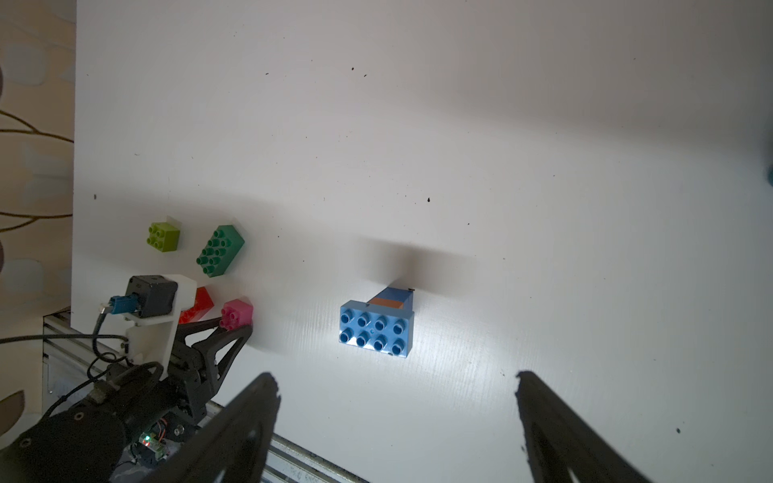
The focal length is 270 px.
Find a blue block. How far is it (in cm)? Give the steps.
Location: (377, 327)
Edges: (339, 322), (412, 334)
Apparent size = sqrt((412 - 339)^2 + (334 - 322)^2) = 74 px
Real size ≈ 6.3 cm
Depth = focal length * real size / apparent size = 270 * 6.3 / 74 = 23.0 cm
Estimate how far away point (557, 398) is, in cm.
8.1
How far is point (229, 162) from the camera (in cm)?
36.0
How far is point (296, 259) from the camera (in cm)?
33.7
